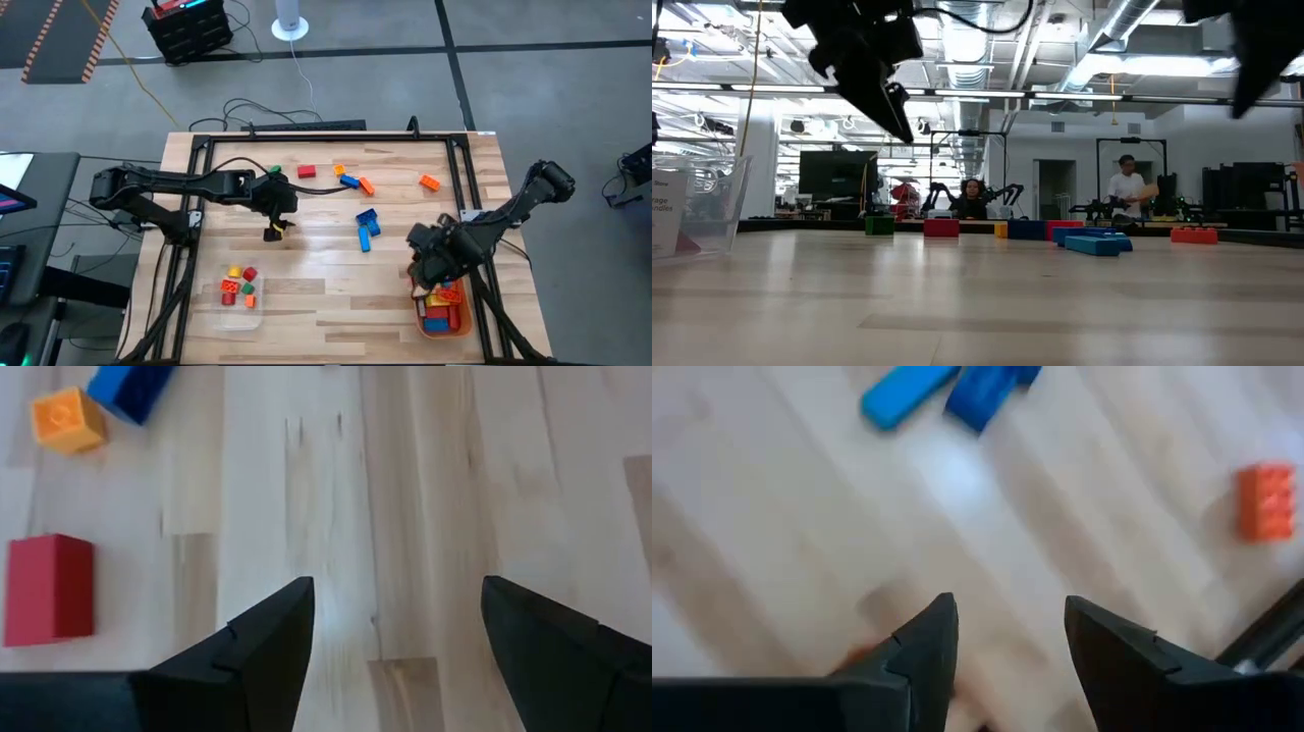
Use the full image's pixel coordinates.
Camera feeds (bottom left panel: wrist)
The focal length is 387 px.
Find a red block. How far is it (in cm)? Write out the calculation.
Position in the image: (49, 588)
Edge pixels: (48, 535), (48, 643)
Size in the image = 643 − 535 = 108 px
True size ≈ 6.1 cm
Depth = focal length × true size / size in the image = 387 × 6.1 / 108 = 21.9 cm
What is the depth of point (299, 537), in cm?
24.4
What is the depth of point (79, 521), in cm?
25.4
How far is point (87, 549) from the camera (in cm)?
24.3
